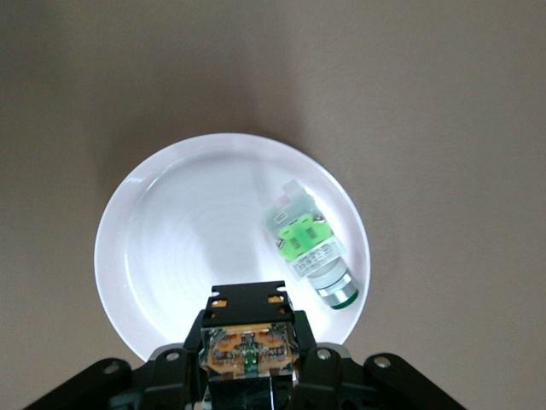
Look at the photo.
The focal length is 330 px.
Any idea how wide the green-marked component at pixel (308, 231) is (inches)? 0.8 inches
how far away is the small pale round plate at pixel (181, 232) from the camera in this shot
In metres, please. 0.232 metres
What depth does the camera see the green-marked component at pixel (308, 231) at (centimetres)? 20.3 centimetres
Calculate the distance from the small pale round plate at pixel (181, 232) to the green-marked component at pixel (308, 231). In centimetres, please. 9.1 centimetres
